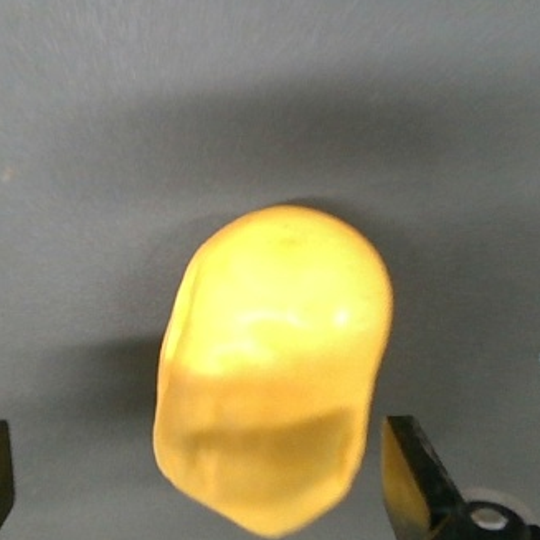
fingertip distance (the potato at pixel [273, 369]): 3.1 cm.
